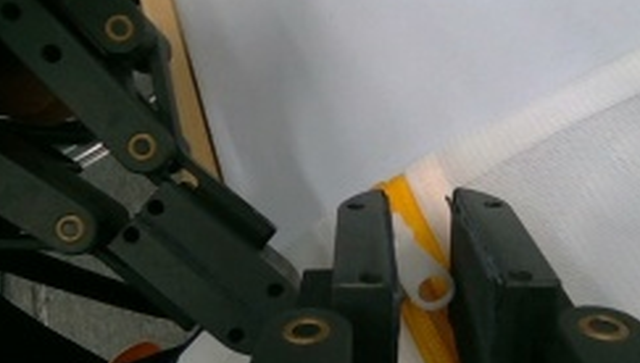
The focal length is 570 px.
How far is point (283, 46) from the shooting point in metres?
0.175

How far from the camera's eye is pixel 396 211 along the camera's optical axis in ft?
0.350

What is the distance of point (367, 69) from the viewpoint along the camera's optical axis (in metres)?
0.157

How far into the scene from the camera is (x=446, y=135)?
0.446 feet

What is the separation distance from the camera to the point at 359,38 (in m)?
0.164

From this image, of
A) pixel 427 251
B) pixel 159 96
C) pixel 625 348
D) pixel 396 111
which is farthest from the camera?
pixel 396 111

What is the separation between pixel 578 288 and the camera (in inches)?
3.55

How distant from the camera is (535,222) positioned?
0.104m

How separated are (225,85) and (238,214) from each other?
0.247 ft

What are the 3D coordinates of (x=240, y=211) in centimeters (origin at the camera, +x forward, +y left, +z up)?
(11.3, 1.5, -0.6)

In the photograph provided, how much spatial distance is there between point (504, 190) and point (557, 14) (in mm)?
62

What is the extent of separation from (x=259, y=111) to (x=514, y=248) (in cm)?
10.6

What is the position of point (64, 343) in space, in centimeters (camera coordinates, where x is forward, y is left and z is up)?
(36.8, 15.8, -10.1)

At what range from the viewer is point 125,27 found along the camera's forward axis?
113 mm

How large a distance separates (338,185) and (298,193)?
0.011 m

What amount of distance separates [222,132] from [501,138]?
0.285ft

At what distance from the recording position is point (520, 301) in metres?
0.067

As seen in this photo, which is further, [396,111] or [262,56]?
[262,56]

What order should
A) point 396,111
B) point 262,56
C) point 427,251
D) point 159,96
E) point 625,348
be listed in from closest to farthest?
point 625,348 < point 427,251 < point 159,96 < point 396,111 < point 262,56

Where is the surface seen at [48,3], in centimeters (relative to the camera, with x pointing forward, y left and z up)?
(11.1, 5.0, 3.3)

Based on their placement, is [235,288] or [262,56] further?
[262,56]

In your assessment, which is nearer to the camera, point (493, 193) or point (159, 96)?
point (493, 193)
